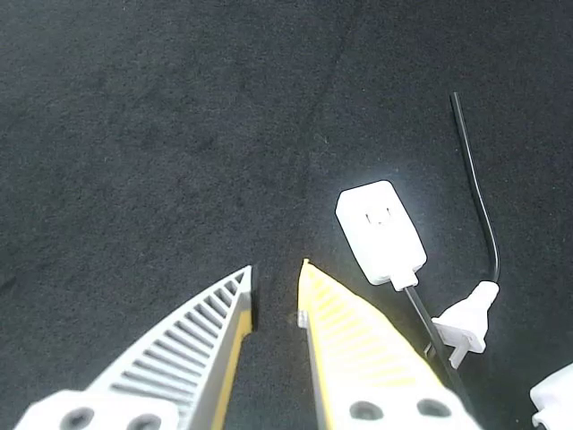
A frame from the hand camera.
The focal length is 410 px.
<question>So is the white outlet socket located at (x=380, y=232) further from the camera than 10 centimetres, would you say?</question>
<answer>yes</answer>
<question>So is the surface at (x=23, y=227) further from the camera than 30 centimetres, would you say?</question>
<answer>no</answer>
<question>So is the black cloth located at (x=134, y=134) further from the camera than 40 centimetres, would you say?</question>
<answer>no</answer>
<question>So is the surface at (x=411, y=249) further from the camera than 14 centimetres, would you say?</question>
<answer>yes</answer>
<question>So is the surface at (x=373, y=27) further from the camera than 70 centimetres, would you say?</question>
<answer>no</answer>
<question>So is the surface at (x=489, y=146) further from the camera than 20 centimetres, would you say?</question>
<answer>yes</answer>
